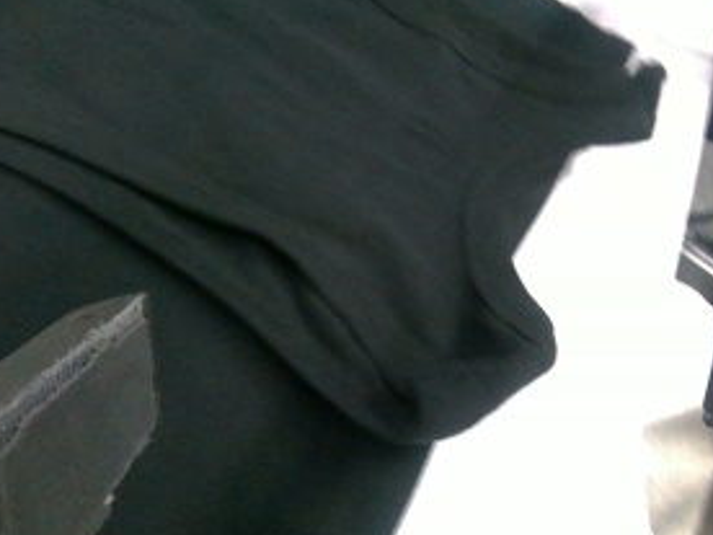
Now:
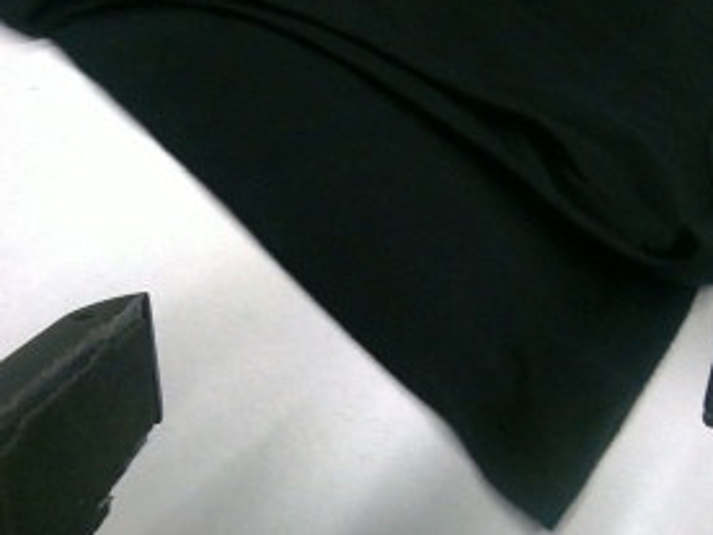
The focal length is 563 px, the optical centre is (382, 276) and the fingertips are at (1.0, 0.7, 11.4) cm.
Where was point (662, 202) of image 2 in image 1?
[409, 313]
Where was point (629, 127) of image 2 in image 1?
[377, 218]
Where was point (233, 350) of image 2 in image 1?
out of view
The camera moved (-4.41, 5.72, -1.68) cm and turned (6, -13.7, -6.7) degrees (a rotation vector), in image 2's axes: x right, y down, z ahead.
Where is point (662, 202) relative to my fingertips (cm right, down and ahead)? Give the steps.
Match in image 1: (409, 313)
Lens distortion: small
Without the rotation = (409, 313) rotated by (-6, 13.7, 6.7) degrees = (541, 387)
Shift in y = 387 - 202 = 185 px
Pixels from centre = 387 - 276 = 111 px
Depth = (focal length · move down - pixels from centre · move ahead) / shift = (563 · 5.72 - 111 · (-1.68)) / 185 = (3220.36 - (-186.48)) / 185 = 3406.84 / 185 = 18.4 cm
Right of the camera = (x - centre x) · depth / focal length = (662 - 382) · 18.4 / 563 = 9.2 cm
Down from the camera = (y - centre y) · depth / focal length = (202 - 276) · 18.4 / 563 = -2.4 cm
From the fingertips = (right, down, depth) - fingertips = (9.2, -2.4, 18.4) - (1.0, 0.7, 11.4) = (8.2, -3.1, 7.0) cm
Is that point where the fingertips would close? no
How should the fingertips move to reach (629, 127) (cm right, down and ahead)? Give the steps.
Match in image 1: (377, 218)
Lens distortion: small
Without the rotation = (377, 218) rotated by (-6, 13.7, 6.7) degrees = (517, 284)
Shift in y = 284 - 127 = 157 px
Pixels from centre = 284 - 276 = 8 px
Depth = (focal length · move down - pixels from centre · move ahead) / shift = (563 · 5.72 - 8 · (-1.68)) / 157 = (3220.36 - (-13.44)) / 157 = 3233.8 / 157 = 20.6 cm
Right of the camera = (x - centre x) · depth / focal length = (629 - 382) · 20.6 / 563 = 9.0 cm
Down from the camera = (y - centre y) · depth / focal length = (127 - 276) · 20.6 / 563 = -5.5 cm
From the fingertips = (right, down, depth) - fingertips = (9.0, -5.5, 20.6) - (1.0, 0.7, 11.4) = (8.0, -6.2, 9.2) cm
Is that point where the fingertips would close? no
